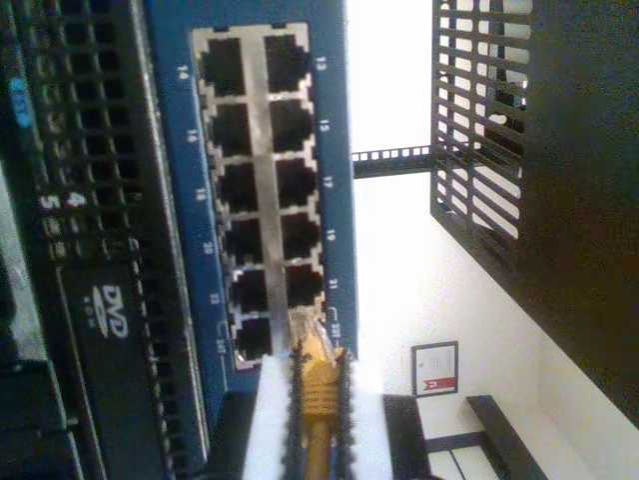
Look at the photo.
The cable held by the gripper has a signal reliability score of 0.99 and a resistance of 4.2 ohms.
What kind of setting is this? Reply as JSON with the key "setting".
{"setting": "a room with white walls and rack-style network equipment"}
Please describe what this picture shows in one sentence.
A gripper holds a yellow network cable by its clear plug in front of a blue panel of network ports, next to black computer equipment.
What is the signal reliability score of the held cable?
0.99
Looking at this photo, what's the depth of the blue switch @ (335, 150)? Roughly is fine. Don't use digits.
one hundred forty-seven millimetres
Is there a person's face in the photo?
No, there isn't.
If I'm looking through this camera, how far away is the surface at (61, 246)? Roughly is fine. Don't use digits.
one hundred thirty-four millimetres
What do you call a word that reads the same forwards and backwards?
A palindrome
